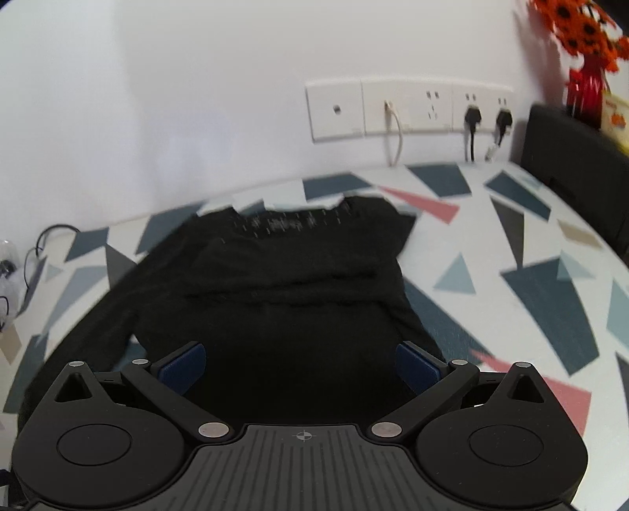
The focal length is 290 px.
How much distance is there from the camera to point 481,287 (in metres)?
0.256

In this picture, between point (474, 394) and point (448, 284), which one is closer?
point (474, 394)

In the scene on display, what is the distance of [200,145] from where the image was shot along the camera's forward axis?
1.352 feet

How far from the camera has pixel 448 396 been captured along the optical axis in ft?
0.222

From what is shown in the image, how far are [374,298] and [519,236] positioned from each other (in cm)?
23.9

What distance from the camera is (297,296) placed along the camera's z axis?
0.849 feet

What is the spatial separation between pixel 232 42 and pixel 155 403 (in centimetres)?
44.2

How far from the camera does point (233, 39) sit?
310 mm

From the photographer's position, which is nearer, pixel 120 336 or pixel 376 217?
pixel 120 336

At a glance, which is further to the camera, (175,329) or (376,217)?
(376,217)

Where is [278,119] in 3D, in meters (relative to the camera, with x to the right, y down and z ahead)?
(-0.031, -0.235, 0.404)

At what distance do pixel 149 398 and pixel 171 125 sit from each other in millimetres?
438

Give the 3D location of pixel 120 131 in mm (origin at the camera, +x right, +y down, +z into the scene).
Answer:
(-285, -228, 368)

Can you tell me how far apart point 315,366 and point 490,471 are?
18.5cm

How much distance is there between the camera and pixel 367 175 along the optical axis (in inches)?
17.71

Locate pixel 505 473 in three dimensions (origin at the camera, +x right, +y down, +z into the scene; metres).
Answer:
(0.040, 0.038, 0.036)

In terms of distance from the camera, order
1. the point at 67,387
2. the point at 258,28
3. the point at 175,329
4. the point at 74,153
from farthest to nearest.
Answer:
1. the point at 74,153
2. the point at 258,28
3. the point at 175,329
4. the point at 67,387

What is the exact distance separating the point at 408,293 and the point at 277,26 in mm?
393

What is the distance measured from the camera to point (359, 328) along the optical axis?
23.6cm

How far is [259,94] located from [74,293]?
15.89 inches

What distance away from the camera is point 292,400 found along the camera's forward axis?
0.658 ft

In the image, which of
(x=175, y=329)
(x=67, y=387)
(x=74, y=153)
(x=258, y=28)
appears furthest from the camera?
(x=74, y=153)

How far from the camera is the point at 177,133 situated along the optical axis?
39.2 cm
